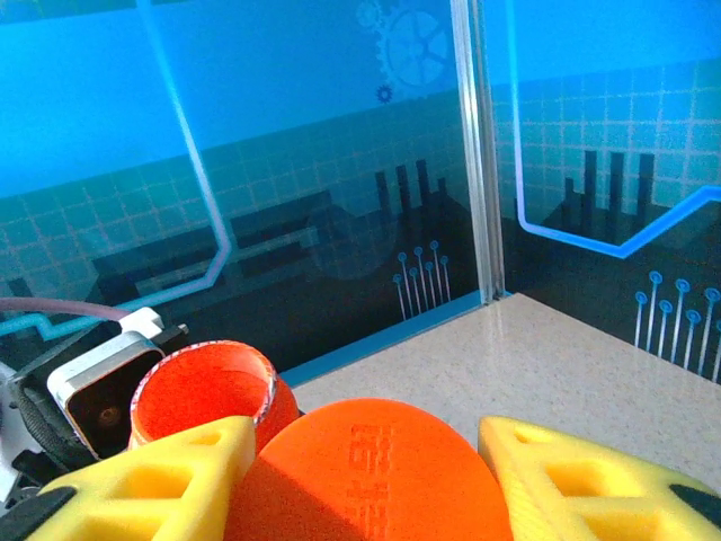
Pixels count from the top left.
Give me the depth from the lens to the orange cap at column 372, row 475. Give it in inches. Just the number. 3.0
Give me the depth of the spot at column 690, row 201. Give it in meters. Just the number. 0.546
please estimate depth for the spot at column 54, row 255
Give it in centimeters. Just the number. 61.5
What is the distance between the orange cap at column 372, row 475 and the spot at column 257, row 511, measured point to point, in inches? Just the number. 0.8
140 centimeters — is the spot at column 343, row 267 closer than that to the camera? yes
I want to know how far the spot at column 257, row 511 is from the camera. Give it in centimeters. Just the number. 7.3
